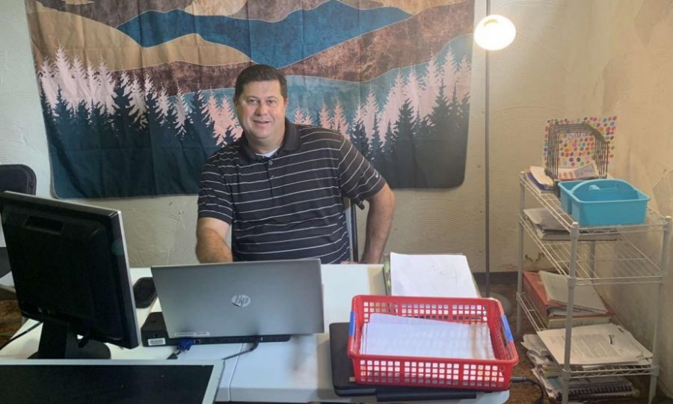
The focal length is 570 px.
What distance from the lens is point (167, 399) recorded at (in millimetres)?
1050

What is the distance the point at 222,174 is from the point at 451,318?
1010 mm

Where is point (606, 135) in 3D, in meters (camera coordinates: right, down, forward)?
(1.00, -0.24, 2.10)

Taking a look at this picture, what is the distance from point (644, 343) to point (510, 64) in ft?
4.49

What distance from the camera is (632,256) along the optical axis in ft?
7.30

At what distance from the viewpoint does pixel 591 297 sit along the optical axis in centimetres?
228

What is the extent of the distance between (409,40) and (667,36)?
1079 millimetres

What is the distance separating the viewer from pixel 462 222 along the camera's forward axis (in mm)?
2969

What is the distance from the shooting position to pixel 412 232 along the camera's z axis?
299 centimetres

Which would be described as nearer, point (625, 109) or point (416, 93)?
point (625, 109)

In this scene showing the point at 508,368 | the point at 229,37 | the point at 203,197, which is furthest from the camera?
the point at 229,37

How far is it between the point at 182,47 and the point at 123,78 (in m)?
0.33

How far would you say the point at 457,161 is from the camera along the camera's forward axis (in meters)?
2.83

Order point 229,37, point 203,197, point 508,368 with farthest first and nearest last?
point 229,37 > point 203,197 > point 508,368

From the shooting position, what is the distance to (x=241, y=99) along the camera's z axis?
1.99 meters

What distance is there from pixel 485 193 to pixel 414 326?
5.30 feet

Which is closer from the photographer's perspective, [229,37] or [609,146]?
[609,146]

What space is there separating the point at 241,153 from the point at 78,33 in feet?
4.29

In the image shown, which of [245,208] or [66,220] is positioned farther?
[245,208]

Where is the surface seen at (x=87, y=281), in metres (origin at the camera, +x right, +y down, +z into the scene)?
(-0.49, 0.16, 1.12)

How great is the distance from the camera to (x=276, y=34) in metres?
2.68

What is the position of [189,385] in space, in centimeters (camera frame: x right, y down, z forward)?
(-28, 35, 108)

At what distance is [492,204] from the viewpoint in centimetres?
295
